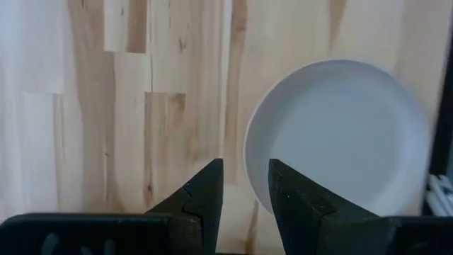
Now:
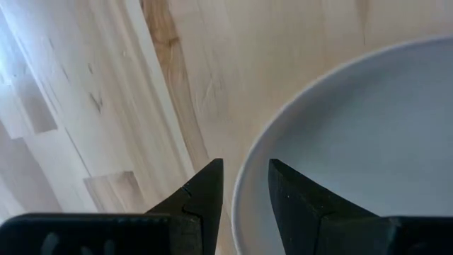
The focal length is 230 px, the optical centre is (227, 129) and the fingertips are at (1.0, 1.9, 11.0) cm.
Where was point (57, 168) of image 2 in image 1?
[129, 79]
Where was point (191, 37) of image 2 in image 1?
[252, 31]
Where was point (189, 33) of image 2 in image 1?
[251, 29]
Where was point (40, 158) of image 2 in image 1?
[119, 69]
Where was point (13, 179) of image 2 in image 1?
[85, 79]
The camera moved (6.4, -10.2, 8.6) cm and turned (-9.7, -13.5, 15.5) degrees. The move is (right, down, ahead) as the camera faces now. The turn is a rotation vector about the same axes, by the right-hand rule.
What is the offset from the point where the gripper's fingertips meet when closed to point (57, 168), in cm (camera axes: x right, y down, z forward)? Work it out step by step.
In image 1: (129, 79)
Lens distortion: small
With the camera's turn undone = (129, 79) rotated by (9.7, 13.5, -15.5) degrees = (171, 63)
Shift in x = 171 - 57 = 114 px
Pixels from centre = 171 - 227 = -56 px
Depth = (focal length × move right - pixels from centre × move ahead) / shift = (230 × 6.4 - (-56) × 8.6) / 114 = (1472 - (-481.6)) / 114 = 1953.6 / 114 = 17.1 cm
Right of the camera ≈ -12.8 cm
Down from the camera ≈ 2.9 cm
Offset = (right, down, depth) - fingertips = (-12.8, 2.9, 17.1) - (1.0, 1.9, 11.0) = (-13.8, 1.0, 6.1) cm
Between the fingers? no
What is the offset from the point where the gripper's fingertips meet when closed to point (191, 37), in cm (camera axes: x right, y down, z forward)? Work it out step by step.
In image 1: (252, 31)
Lens distortion: small
With the camera's turn undone = (252, 31) rotated by (9.7, 13.5, -15.5) degrees = (276, -36)
Shift in x = 276 - 191 = 85 px
Pixels from centre = 276 - 227 = 49 px
Depth = (focal length × move right - pixels from centre × move ahead) / shift = (230 × 6.4 - 49 × 8.6) / 85 = (1472 - 421.4) / 85 = 1050.6 / 85 = 12.4 cm
Right of the camera = (x - centre x) × depth / focal length = (191 - 227) × 12.4 / 230 = -1.9 cm
Down from the camera = (y - centre y) × depth / focal length = (37 - 129) × 12.4 / 230 = -5.0 cm
Offset = (right, down, depth) - fingertips = (-1.9, -5.0, 12.4) - (1.0, 1.9, 11.0) = (-2.9, -6.9, 1.4) cm
Between the fingers? no
